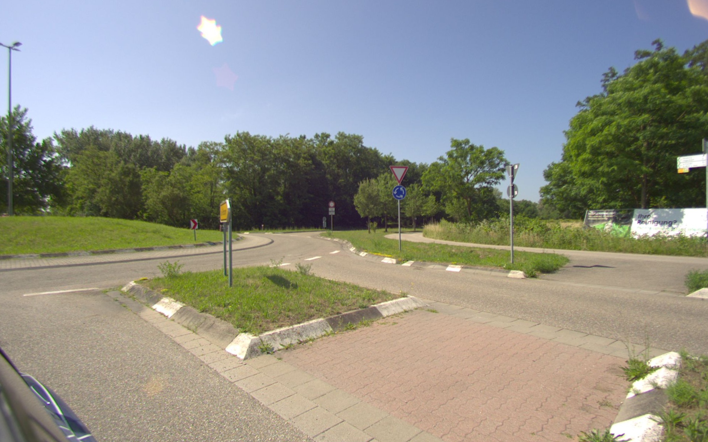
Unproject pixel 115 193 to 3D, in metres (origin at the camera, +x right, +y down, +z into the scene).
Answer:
(-28.63, -3.26, 43.89)

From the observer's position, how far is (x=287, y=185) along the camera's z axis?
6094cm

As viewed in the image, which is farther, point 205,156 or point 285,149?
point 285,149

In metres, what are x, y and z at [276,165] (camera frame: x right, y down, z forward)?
(-12.04, -8.38, 57.03)

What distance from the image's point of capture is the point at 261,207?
52.3m

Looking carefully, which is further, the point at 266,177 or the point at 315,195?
the point at 315,195

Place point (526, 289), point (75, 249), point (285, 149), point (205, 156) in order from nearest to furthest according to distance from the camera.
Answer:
point (526, 289)
point (75, 249)
point (205, 156)
point (285, 149)

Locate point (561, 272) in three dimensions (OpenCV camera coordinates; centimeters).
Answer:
(543, 132, 980)

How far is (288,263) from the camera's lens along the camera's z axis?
1409 cm

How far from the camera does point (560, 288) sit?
798cm

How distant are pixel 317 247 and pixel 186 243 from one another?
738 cm

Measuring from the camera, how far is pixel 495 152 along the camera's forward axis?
988 inches

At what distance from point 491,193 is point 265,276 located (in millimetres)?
20536

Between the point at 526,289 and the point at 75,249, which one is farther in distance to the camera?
the point at 75,249

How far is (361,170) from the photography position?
7181cm

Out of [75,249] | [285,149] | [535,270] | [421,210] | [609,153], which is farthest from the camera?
[421,210]

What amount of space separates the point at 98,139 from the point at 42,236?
221 feet

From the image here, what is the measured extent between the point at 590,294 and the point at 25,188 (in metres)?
37.9

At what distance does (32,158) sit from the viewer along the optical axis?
91.8 feet

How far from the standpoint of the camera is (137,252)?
50.5 feet

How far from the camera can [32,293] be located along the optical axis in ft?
26.8

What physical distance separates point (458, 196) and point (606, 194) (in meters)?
7.74

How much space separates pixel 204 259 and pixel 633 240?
1731cm
